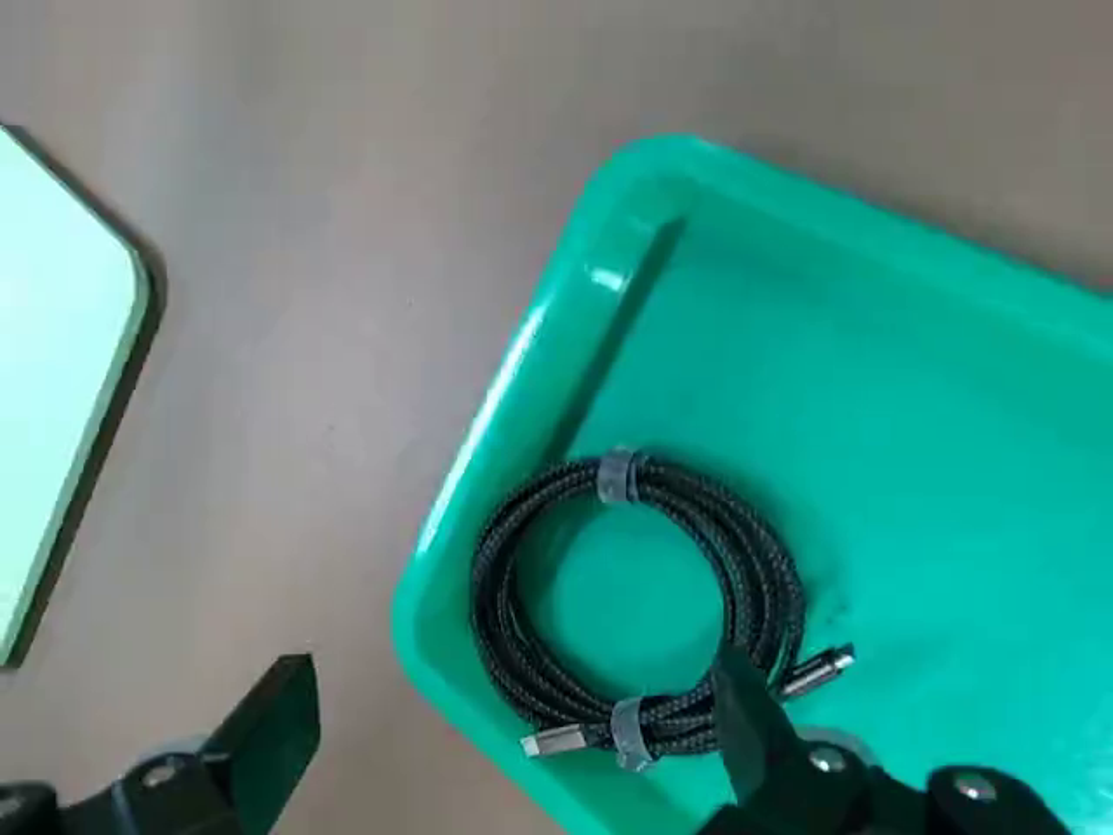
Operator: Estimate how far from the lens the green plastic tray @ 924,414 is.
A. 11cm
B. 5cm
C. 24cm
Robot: C
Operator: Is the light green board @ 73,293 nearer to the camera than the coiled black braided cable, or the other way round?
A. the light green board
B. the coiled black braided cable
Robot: B
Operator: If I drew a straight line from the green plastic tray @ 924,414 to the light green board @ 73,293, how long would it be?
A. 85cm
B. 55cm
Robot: B
